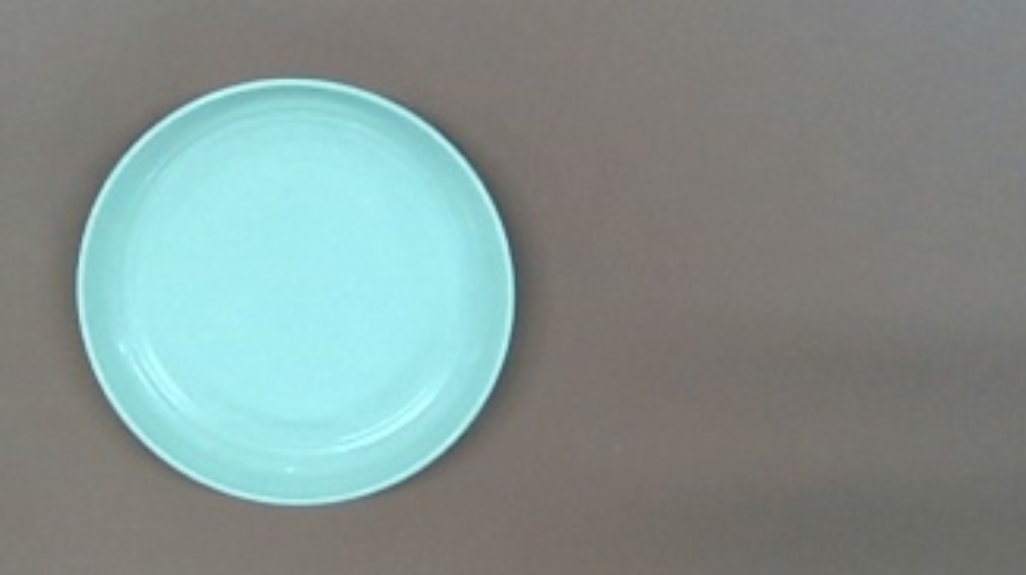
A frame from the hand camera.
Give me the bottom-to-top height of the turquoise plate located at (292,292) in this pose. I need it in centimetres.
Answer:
1.7 cm
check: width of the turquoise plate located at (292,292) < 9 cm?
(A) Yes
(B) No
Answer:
B
